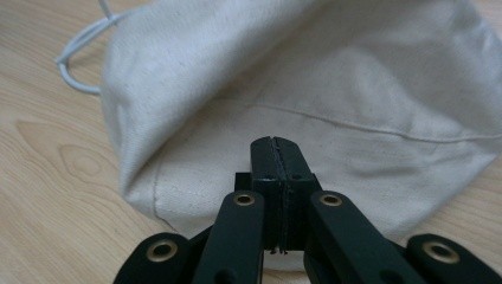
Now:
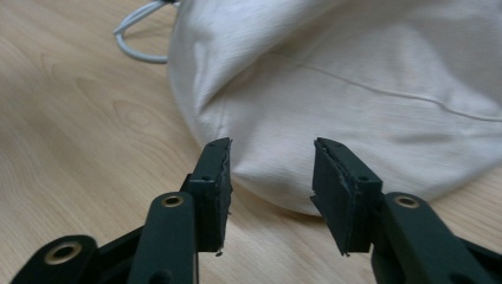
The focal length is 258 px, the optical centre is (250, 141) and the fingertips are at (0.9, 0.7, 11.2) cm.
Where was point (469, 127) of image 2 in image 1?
[432, 153]
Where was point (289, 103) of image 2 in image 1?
[245, 149]
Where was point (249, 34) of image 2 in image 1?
[168, 100]
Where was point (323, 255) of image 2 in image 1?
out of view
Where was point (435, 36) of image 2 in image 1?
[391, 60]
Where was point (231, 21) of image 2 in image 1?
[148, 84]
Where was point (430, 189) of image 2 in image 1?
[399, 227]
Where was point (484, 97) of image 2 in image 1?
[446, 118]
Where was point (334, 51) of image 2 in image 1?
[286, 85]
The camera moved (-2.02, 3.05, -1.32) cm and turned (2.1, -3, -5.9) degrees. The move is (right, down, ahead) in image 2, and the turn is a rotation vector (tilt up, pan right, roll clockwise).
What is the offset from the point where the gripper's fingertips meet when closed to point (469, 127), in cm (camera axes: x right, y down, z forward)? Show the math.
Same point in image 1: (432, 153)
Lens distortion: small
Corrected for the turn = (432, 153) rotated by (-2.1, 3, 5.9) degrees = (451, 183)
Shift in y = 183 − 127 = 56 px
Pixels from centre = 183 − 141 = 42 px
Depth = (focal length × move down − pixels from centre × move ahead) / shift = (258 × 3.05 − 42 × (-1.32)) / 56 = (786.9 − (-55.44)) / 56 = 842.34 / 56 = 15.0 cm
Right of the camera = (x − centre x) × depth / focal length = (469 − 250) × 15.0 / 258 = 12.7 cm
Down from the camera = (y − centre y) × depth / focal length = (127 − 141) × 15.0 / 258 = -0.8 cm
From the fingertips = (right, down, depth) − fingertips = (12.7, -0.8, 15.0) − (0.9, 0.7, 11.2) = (11.8, -1.5, 3.8) cm
Between the fingers? no
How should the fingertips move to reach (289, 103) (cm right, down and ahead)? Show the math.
Same point in image 1: (245, 149)
Lens distortion: small
Corrected for the turn = (245, 149) rotated by (-2.1, 3, 5.9) degrees = (257, 159)
Shift in y = 159 − 103 = 56 px
Pixels from centre = 159 − 141 = 18 px
Depth = (focal length × move down − pixels from centre × move ahead) / shift = (258 × 3.05 − 18 × (-1.32)) / 56 = (786.9 − (-23.76)) / 56 = 810.66 / 56 = 14.5 cm
Right of the camera = (x − centre x) × depth / focal length = (289 − 250) × 14.5 / 258 = 2.2 cm
Down from the camera = (y − centre y) × depth / focal length = (103 − 141) × 14.5 / 258 = -2.1 cm
From the fingertips = (right, down, depth) − fingertips = (2.2, -2.1, 14.5) − (0.9, 0.7, 11.2) = (1.3, -2.8, 3.3) cm
Between the fingers? no
